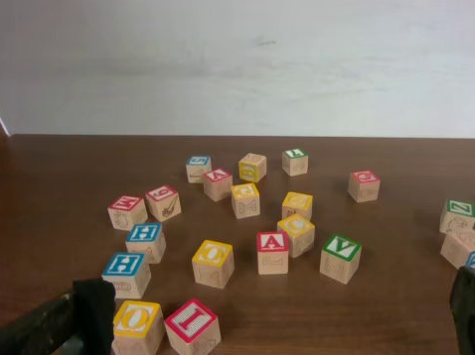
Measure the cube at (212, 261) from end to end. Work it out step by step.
True size ≈ 4.1 cm
Endpoints: (208, 285), (217, 242)
Size in the image = sqrt((217 - 208)^2 + (285 - 242)^2) = 44 px
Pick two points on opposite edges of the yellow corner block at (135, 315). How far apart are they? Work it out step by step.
True size ≈ 2.8 cm
Endpoints: (134, 336), (137, 301)
Size in the image = sqrt((137 - 134)^2 + (336 - 301)^2) = 35 px
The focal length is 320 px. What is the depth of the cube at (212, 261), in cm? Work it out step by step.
Distance = focal length * true size / size in the image = 320 * 4.1 / 44 = 29.8 cm
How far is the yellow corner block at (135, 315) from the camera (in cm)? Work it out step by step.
Distance = focal length * true size / size in the image = 320 * 2.8 / 35 = 25.6 cm
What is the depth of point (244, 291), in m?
0.306
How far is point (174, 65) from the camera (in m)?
0.561
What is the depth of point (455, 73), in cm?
55.2
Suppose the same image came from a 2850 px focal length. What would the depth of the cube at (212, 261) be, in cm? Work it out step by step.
Distance = focal length * true size / size in the image = 2850 * 4.1 / 44 = 265.6 cm
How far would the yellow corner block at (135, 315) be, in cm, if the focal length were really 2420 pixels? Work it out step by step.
Distance = focal length * true size / size in the image = 2420 * 2.8 / 35 = 193.6 cm
